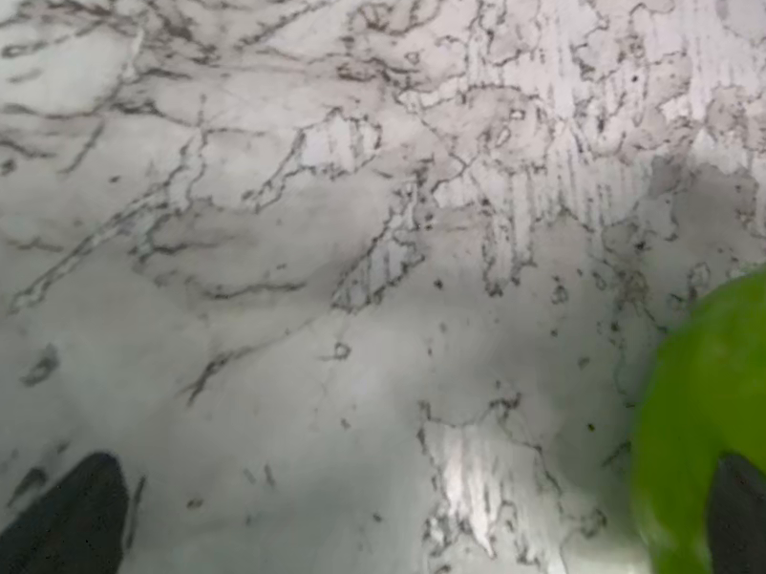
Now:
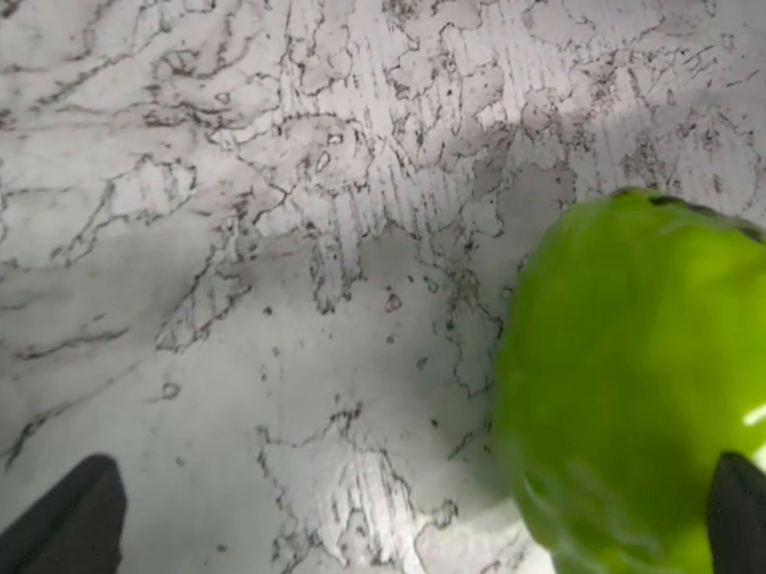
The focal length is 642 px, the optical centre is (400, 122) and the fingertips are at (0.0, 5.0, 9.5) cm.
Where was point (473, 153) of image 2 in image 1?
[653, 147]
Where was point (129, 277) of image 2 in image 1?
[311, 230]
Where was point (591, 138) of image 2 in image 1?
out of view
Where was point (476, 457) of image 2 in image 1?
[629, 470]
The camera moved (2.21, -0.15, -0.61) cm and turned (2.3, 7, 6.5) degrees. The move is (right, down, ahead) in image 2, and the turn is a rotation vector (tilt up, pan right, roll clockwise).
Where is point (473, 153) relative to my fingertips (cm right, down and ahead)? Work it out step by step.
In image 1: (653, 147)
Lens distortion: small
Without the rotation = (653, 147) rotated by (-2.3, -7, -6.5) degrees = (569, 148)
Disparity in x = 569 - 473 = 96 px
Pixels from centre = 569 - 400 = 169 px
Depth = (focal length * move right - pixels from centre * move ahead) / disparity = (642 * 2.21 - 169 * (-0.61)) / 96 = (1418.82 - (-103.09)) / 96 = 1521.91 / 96 = 15.9 cm
Right of the camera = (x - centre x) * depth / focal length = (473 - 400) * 15.9 / 642 = 1.8 cm
Down from the camera = (y - centre y) * depth / focal length = (153 - 122) * 15.9 / 642 = 0.8 cm
Offset = (right, down, depth) - fingertips = (1.8, 0.8, 15.9) - (0.0, 5.0, 9.5) = (1.8, -4.2, 6.4) cm
If I closed now, would that point be between the fingertips? no
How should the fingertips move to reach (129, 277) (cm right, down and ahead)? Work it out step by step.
In image 1: (311, 230)
Lens distortion: small
Without the rotation = (311, 230) rotated by (-2.3, -7, -6.5) degrees = (243, 274)
Disparity in x = 243 - 129 = 114 px
Pixels from centre = 243 - 400 = -157 px
Depth = (focal length * move right - pixels from centre * move ahead) / disparity = (642 * 2.21 - (-157) * (-0.61)) / 114 = (1418.82 - 95.77) / 114 = 1323.05 / 114 = 11.6 cm
Right of the camera: about -4.9 cm
Down from the camera: about 2.6 cm
Offset = (right, down, depth) - fingertips = (-4.9, 2.6, 11.6) - (0.0, 5.0, 9.5) = (-4.9, -2.4, 2.1) cm
If I closed now, would that point be between the fingertips? no
